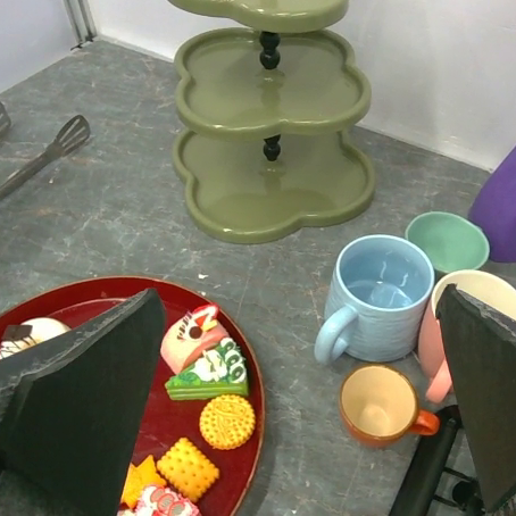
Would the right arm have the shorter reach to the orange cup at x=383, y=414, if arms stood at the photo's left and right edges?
Yes.
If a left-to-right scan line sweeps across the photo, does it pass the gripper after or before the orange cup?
Before.
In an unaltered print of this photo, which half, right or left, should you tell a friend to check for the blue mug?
Right.
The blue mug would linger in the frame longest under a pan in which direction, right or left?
Right.
